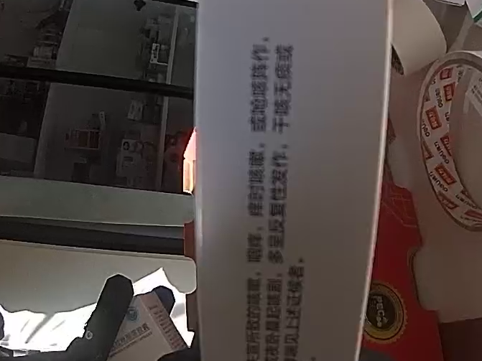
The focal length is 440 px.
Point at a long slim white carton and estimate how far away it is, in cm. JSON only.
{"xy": [283, 219], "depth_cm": 6.5}
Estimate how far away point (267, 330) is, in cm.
7.1
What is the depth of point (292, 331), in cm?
7.1
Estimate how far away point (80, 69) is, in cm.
156.0
